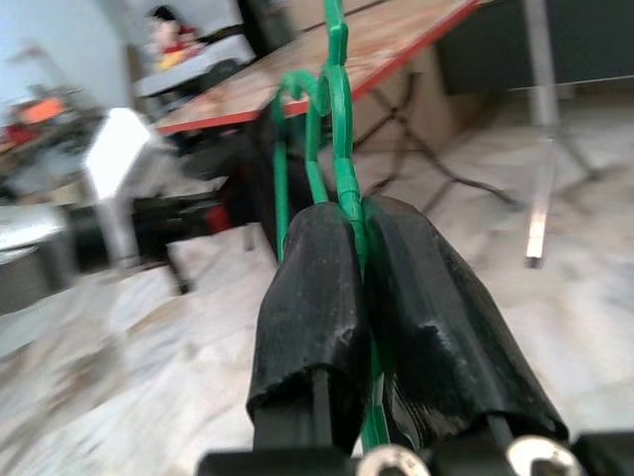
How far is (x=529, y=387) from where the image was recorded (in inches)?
2.55

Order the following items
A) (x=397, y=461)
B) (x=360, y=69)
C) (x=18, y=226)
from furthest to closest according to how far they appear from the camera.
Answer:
(x=360, y=69) > (x=18, y=226) > (x=397, y=461)

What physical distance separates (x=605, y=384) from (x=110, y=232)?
100.3 cm

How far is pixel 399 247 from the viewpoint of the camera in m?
0.069

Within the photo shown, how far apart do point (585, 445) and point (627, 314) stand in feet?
3.591

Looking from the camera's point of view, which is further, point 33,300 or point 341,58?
point 33,300

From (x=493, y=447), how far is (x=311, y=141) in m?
0.103

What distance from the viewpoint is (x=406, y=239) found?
0.070 m

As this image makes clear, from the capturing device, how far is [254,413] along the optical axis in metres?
0.067

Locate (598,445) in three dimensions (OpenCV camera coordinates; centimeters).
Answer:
(4.5, 3.4, 6.4)

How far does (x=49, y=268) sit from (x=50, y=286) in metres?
0.013

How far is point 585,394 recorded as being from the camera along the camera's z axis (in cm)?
84.7

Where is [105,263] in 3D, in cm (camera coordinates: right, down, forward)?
(-14.3, 2.0, 27.0)

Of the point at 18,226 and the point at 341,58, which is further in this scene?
the point at 18,226

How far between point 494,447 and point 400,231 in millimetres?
37

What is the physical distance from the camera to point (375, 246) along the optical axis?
74mm

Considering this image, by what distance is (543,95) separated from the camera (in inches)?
37.35

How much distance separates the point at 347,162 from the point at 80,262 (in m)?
0.239

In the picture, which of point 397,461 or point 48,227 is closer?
point 397,461

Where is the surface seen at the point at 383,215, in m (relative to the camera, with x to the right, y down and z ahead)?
(0.013, -0.003, 0.076)

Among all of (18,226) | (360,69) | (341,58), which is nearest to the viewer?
(341,58)

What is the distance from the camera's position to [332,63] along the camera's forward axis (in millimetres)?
91

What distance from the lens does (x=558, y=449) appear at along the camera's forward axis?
0.062 meters
